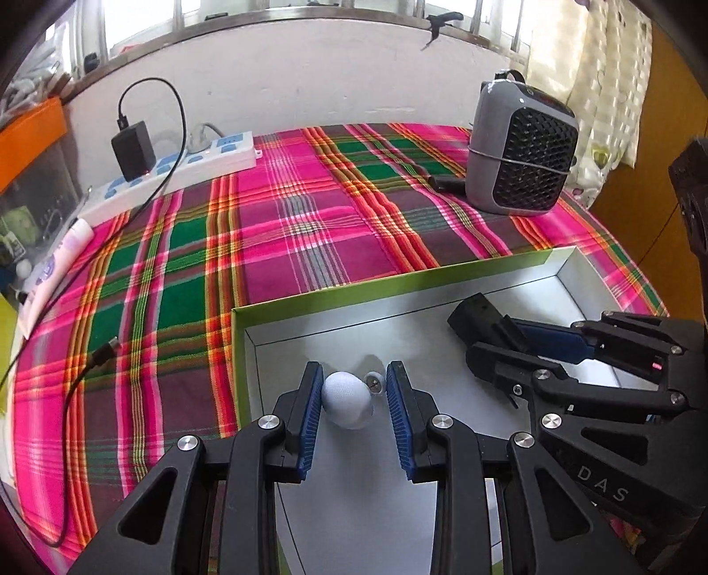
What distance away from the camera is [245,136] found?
0.904 ft

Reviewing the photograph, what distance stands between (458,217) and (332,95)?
1.136ft

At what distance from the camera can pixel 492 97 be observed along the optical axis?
0.150m

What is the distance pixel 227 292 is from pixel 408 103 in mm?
495

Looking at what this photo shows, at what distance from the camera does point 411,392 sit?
0.313 ft

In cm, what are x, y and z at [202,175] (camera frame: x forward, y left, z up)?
(24.8, 17.1, 14.1)

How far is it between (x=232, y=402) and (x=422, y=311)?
11.8 centimetres

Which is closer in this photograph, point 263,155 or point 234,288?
point 234,288

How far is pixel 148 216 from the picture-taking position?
218 mm

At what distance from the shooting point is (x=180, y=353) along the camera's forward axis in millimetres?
135

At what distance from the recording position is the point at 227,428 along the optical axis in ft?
0.374

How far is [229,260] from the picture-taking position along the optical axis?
18.0 centimetres

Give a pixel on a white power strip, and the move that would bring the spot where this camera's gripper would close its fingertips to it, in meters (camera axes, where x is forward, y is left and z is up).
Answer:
(214, 163), offset (0.115, 0.154, 0.186)

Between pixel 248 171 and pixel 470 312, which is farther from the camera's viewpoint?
pixel 248 171

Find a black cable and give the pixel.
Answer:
(101, 354)

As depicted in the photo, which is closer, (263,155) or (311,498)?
(311,498)

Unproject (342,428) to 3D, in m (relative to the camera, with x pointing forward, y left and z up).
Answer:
(0.119, 0.005, -0.060)

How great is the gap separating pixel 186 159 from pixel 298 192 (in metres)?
0.158

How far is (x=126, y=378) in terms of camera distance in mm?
121
